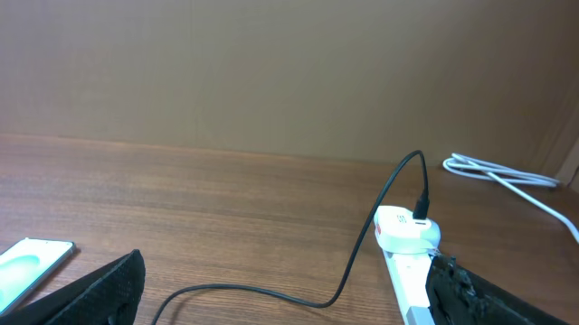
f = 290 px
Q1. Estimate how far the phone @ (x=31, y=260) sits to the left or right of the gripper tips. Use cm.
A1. I'd say 28.3 centimetres to the left.

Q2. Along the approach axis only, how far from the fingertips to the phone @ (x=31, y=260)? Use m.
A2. 0.173 metres.

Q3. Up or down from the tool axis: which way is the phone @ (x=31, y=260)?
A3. You'd move down.

